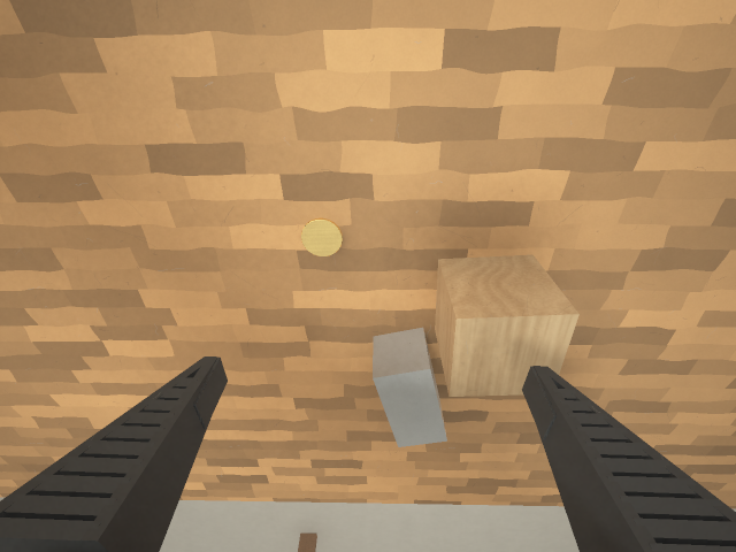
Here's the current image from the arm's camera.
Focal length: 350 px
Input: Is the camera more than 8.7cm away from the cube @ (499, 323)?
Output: yes
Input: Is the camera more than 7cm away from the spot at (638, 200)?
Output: yes
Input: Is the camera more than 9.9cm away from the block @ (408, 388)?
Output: yes
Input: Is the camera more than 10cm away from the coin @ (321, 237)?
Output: yes
